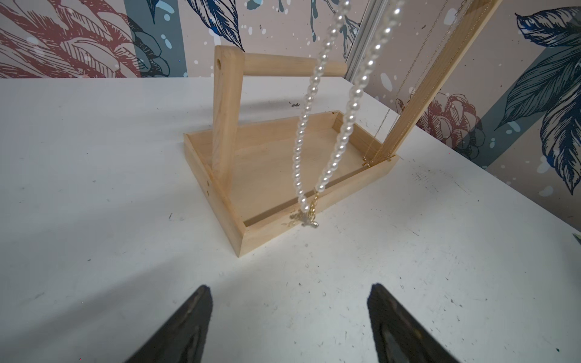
If the end effector should aim straight at the wooden rod seen at <420, 102>, what in-plane move is needed? Round it. -> 18 centimeters right, then 5 centimeters up
Which direction and how far sideways to align the fingertips with the pale natural-wood jewelry display stand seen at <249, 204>? Round it. -> 5 centimeters left
From the fingertips, how far forward (along the gripper axis) is the pale natural-wood jewelry display stand? Round it. -> 14 centimeters
